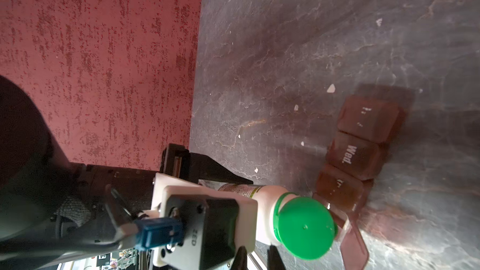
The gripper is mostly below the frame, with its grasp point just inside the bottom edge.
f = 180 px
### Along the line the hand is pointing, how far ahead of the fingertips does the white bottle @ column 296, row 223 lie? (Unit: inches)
1.3 in

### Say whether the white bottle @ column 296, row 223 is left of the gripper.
no

